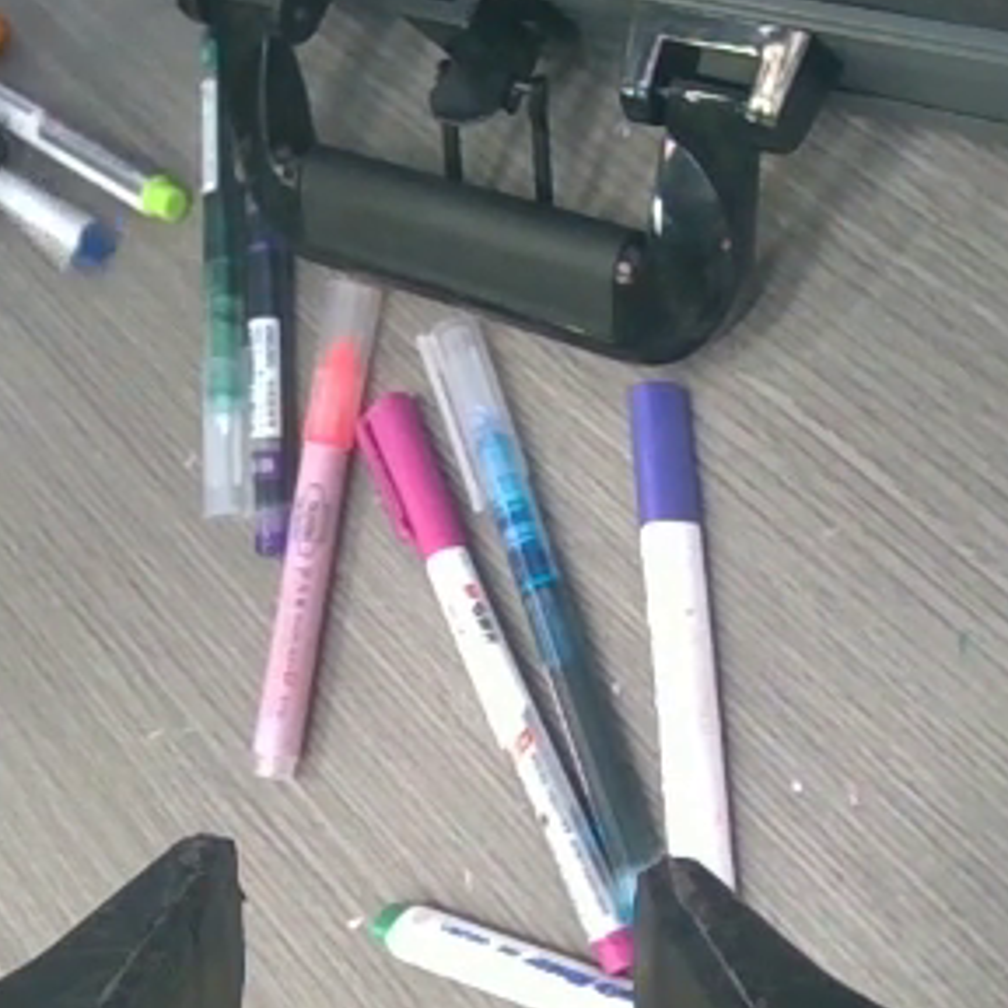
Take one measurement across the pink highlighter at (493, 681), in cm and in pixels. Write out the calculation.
Physical size ≈ 14.0 cm
Endpoints: (378, 397), (612, 974)
Size in pixels = sqrt((612 - 378)^2 + (974 - 397)^2) = 623 px
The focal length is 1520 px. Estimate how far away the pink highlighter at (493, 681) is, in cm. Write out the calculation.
Distance from the camera = focal length * physical size / size in pixels = 1520 * 14.0 / 623 = 34.2 cm
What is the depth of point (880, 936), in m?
0.294
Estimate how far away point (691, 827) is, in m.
0.307
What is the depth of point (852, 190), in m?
0.304
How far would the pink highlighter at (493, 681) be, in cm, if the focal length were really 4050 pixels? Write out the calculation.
Distance from the camera = focal length * physical size / size in pixels = 4050 * 14.0 / 623 = 91.0 cm
